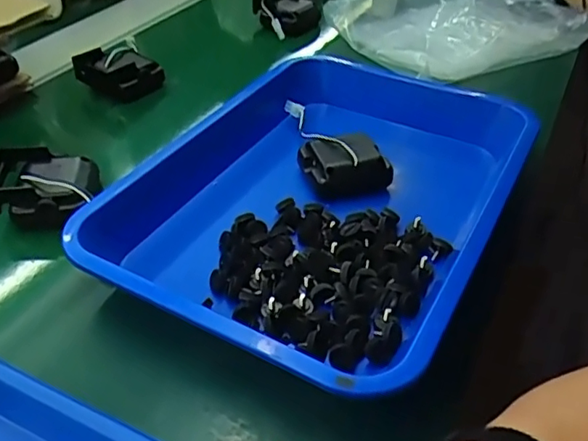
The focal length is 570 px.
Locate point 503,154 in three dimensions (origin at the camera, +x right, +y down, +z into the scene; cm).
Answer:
(19.2, -6.1, 52.3)

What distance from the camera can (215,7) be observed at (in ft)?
4.277

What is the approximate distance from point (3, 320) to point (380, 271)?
0.270 metres

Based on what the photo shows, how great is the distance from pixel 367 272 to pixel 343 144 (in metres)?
0.136

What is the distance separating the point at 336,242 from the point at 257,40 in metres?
0.546

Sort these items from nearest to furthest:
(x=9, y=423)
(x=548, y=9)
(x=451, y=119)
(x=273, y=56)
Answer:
(x=9, y=423)
(x=451, y=119)
(x=548, y=9)
(x=273, y=56)

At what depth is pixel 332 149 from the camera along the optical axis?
50.6cm

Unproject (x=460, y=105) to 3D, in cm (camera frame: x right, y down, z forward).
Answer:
(16.1, -11.1, 55.0)

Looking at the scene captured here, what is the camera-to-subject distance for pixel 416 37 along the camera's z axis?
764 mm

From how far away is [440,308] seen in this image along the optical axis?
1.126 feet

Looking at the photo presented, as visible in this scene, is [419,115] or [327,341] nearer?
[327,341]

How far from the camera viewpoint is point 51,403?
314 mm

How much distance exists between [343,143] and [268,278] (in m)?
0.153

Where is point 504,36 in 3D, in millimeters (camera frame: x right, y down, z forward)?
(278, -242, 752)

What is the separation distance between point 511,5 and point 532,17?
0.033 meters

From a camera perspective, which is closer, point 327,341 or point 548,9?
point 327,341

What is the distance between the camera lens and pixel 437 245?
17.05 inches

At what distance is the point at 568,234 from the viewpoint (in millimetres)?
967

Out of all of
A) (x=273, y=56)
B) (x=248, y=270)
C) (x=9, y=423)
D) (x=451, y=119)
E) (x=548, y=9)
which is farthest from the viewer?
(x=273, y=56)

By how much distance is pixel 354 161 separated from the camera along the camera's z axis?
48.4 centimetres

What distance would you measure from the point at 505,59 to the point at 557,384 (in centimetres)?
50.1

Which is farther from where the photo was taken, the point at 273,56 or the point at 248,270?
the point at 273,56

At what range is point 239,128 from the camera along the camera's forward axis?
1.950ft
